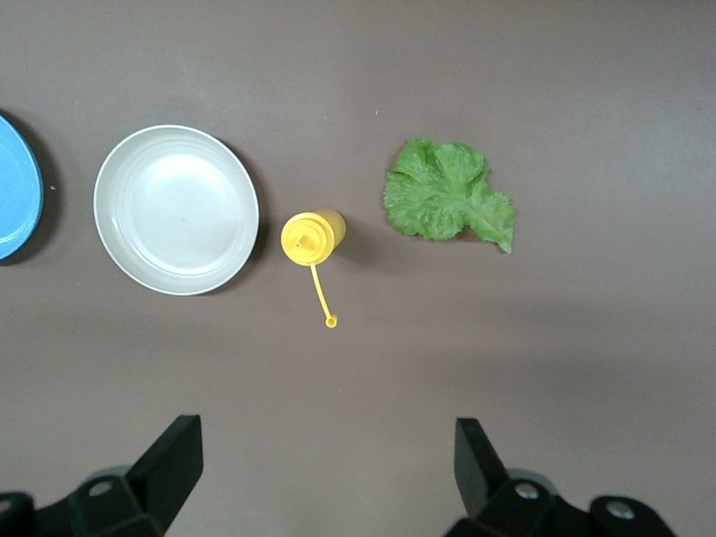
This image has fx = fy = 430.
**I'm curious how wide the green lettuce leaf is.**
14.5 centimeters

**which is nearer, the yellow squeeze bottle or the beige-white plate**
The yellow squeeze bottle

**At what distance from the camera does the green lettuce leaf appear?**
49.2 centimeters

